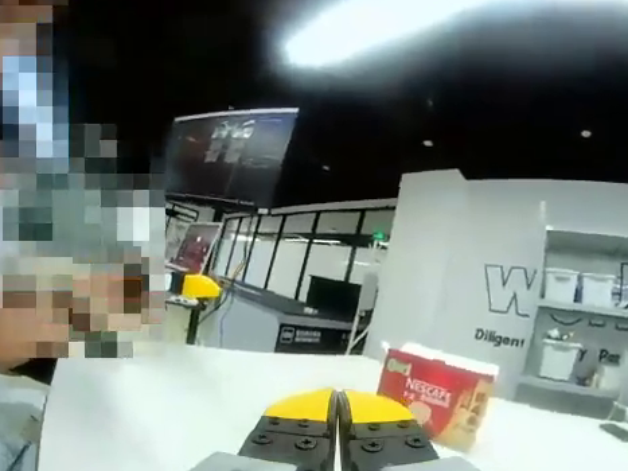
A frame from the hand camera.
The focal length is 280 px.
Q1. I'd like to know the distance between pixel <241, 331> and pixel <451, 225>.
(A) 7.7 ft
(B) 12.5 ft
A1. A

Q2. What depth does the camera see pixel <241, 331> at?
(A) 27.3 ft
(B) 48.7 ft
(C) 8.6 ft
(D) 15.3 ft
A2. C

Q3. I'd like the distance from the camera to pixel <467, 69>.
(A) 5.2 ft
(B) 3.0 ft
(C) 1.0 ft
(D) 1.7 ft
A3. A

Q4. Depth ordering question: pixel <396, 237> in front of pixel <523, 80> relative to the camera?
(A) No
(B) Yes
A4. A

Q5. Estimate, in the real 3D scene, the distance from pixel <396, 237> to pixel <135, 341>.
(A) 16.9 ft
(B) 9.2 ft
(C) 5.0 ft
A5. B

